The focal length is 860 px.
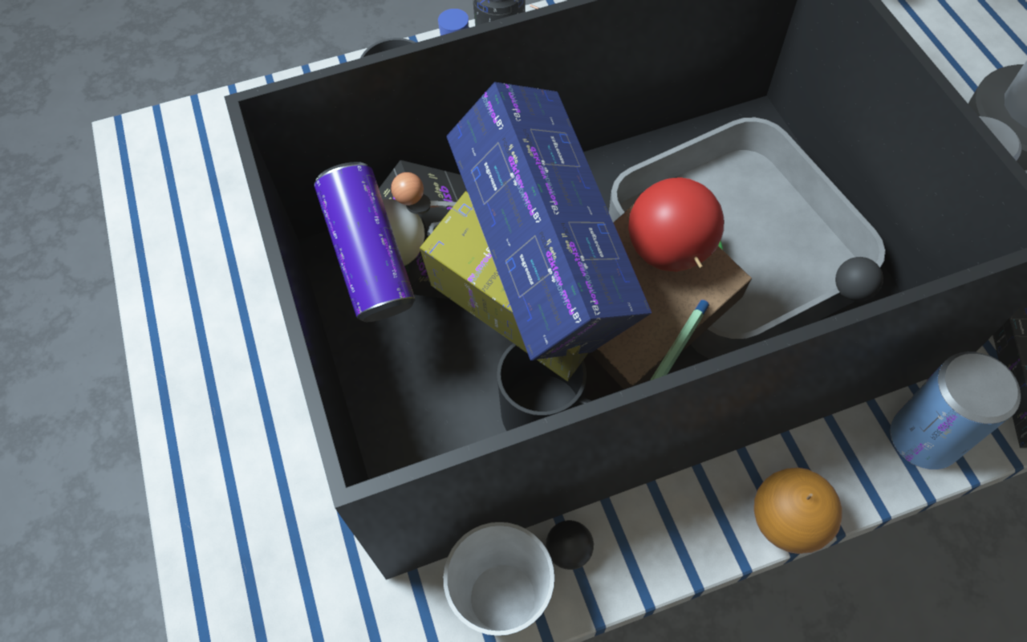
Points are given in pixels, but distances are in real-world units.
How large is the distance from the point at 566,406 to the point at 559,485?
0.237 ft

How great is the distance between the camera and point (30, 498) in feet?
4.768

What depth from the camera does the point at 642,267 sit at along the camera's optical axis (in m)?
0.784

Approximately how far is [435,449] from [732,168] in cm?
46.6

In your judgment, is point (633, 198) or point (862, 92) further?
point (633, 198)

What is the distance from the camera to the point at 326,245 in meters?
0.949

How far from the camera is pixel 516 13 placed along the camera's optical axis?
1002mm

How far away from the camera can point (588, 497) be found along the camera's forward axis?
78.0 cm

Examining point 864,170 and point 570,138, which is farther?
point 864,170

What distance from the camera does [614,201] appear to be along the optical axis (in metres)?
0.903

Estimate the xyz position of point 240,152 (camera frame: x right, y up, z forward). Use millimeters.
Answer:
(-233, 144, 735)

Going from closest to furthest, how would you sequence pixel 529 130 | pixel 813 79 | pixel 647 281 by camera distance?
pixel 529 130 < pixel 647 281 < pixel 813 79

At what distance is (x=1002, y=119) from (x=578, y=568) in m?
0.692

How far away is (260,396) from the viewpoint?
0.865 metres

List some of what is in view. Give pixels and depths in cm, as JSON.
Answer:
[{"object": "can", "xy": [955, 410], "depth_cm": 71.1}]

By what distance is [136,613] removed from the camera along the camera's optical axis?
4.452ft

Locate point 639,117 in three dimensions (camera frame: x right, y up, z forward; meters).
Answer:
(0.145, 0.233, 0.985)

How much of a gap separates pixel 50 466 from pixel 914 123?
142.1cm
